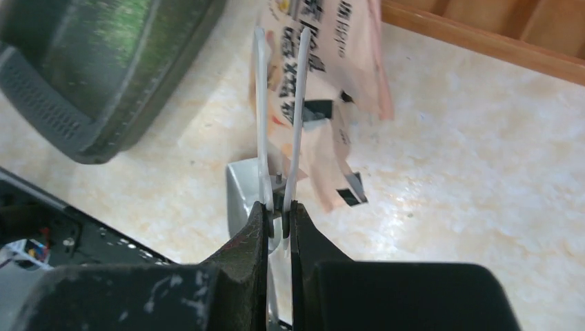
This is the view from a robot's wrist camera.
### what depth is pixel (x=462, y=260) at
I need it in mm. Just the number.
393

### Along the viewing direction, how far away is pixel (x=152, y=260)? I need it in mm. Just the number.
494

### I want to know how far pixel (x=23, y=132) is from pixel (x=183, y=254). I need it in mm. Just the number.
368

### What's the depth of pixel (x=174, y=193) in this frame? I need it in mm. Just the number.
473

